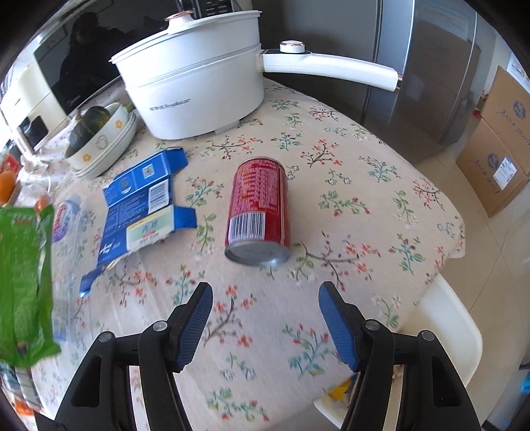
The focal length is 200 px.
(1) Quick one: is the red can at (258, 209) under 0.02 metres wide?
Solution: No
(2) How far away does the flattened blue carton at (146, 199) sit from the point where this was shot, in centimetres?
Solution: 22.2
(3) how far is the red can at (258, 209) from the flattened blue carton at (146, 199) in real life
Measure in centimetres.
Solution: 16.7
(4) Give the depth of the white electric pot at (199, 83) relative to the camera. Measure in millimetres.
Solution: 186
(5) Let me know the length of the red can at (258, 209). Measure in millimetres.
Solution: 94
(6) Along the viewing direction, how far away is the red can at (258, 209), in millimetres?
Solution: 144
